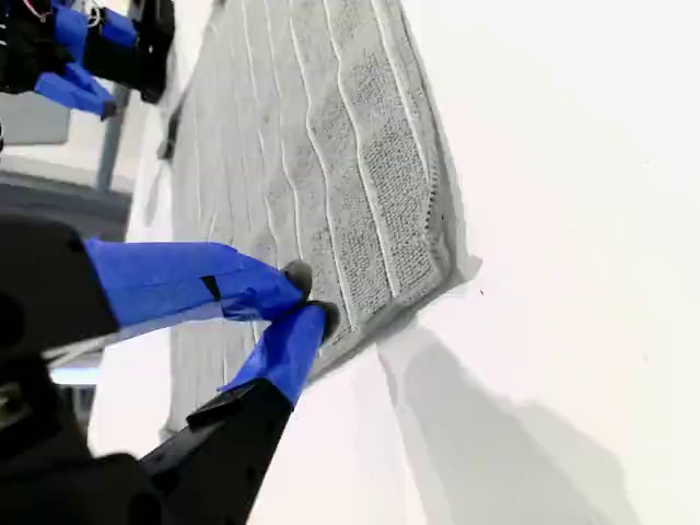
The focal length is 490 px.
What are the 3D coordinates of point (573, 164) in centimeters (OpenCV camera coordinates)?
(4.8, -2.1, 10.8)

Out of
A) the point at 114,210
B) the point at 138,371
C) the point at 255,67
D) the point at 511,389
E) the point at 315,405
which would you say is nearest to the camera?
the point at 511,389

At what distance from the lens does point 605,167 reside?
0.335 ft

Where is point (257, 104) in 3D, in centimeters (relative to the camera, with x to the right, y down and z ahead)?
(-5.1, -8.3, 26.0)

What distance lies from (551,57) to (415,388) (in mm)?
91

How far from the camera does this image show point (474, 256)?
0.13 metres

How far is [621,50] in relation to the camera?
0.335 feet

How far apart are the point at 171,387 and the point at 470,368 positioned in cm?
27.6

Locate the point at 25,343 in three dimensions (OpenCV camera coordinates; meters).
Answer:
(-0.040, 0.010, 0.060)

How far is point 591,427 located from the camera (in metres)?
0.10

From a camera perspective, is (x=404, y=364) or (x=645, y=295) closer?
(x=645, y=295)

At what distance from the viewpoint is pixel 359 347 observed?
6.38 inches

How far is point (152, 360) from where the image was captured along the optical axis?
1.355ft

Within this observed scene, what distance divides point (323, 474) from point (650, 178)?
0.444ft

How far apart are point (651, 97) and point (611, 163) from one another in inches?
0.54

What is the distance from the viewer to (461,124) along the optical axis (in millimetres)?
136

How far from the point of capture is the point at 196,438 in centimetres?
8.5

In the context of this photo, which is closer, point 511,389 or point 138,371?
point 511,389

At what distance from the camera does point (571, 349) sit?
0.10 metres

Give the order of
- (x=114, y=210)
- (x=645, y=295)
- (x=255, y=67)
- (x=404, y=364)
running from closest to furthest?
1. (x=645, y=295)
2. (x=404, y=364)
3. (x=255, y=67)
4. (x=114, y=210)

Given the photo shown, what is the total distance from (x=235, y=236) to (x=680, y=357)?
21.4 centimetres

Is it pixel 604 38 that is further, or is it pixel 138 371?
pixel 138 371
